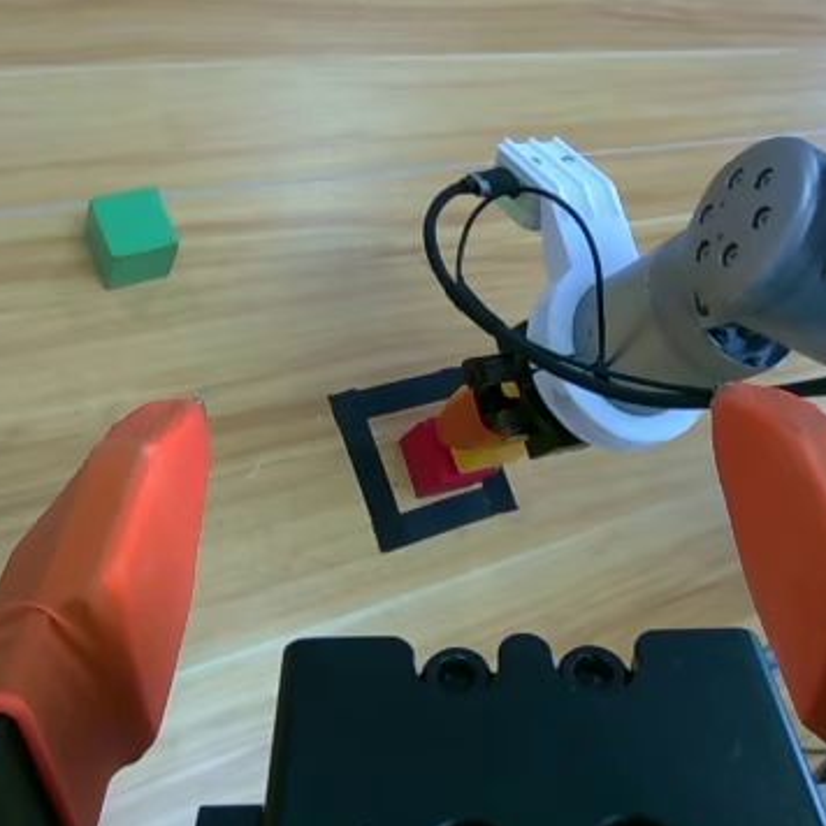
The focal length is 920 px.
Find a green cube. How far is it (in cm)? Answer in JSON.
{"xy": [133, 237], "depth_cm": 51.7}
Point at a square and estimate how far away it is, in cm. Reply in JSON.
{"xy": [377, 495], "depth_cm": 55.9}
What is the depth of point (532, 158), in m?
0.449
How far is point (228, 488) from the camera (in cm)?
52.6
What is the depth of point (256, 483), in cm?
53.3
